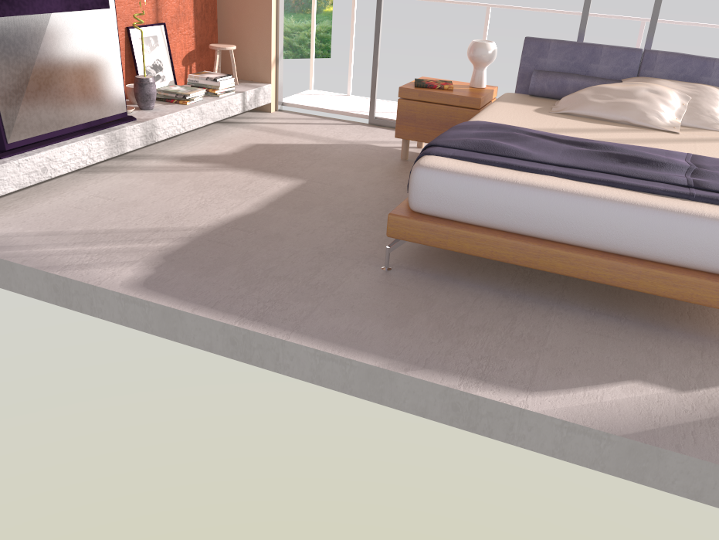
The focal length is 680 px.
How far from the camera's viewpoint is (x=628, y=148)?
360 centimetres

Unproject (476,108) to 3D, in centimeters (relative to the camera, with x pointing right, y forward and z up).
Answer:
(84, 493, 116)

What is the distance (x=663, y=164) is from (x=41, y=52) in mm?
3545

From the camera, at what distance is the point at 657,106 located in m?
4.36

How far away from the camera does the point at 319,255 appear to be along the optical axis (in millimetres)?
3647

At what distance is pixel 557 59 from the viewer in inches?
198

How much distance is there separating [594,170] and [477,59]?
6.88 ft

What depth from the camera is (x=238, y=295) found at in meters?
3.19

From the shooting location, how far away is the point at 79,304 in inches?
129

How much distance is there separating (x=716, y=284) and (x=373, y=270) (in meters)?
1.57

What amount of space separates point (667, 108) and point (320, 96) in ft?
11.7

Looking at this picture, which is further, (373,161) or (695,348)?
(373,161)

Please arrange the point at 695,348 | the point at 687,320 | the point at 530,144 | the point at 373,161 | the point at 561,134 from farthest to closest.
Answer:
1. the point at 373,161
2. the point at 561,134
3. the point at 530,144
4. the point at 687,320
5. the point at 695,348

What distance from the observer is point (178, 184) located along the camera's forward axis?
4.53 metres

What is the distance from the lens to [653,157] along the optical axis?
338 cm

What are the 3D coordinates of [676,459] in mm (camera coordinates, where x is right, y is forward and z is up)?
(1093, 2373, -652)

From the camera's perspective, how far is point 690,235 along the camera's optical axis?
9.60ft

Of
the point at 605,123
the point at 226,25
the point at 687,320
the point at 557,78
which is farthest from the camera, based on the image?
the point at 226,25

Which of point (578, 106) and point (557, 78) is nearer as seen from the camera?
point (578, 106)

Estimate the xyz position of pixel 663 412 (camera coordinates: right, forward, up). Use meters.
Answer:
(1.13, 2.57, -0.53)

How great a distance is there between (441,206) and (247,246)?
1.08 meters

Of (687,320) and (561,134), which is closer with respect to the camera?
(687,320)

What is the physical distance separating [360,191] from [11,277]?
7.18 feet
